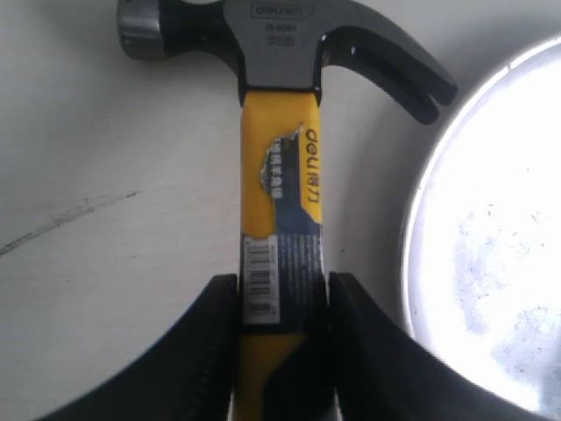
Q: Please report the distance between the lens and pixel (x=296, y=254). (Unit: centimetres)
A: 9.7cm.
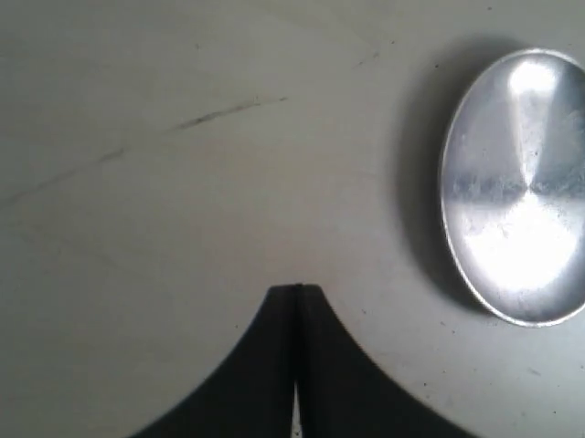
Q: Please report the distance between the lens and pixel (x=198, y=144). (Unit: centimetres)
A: 23.0cm.
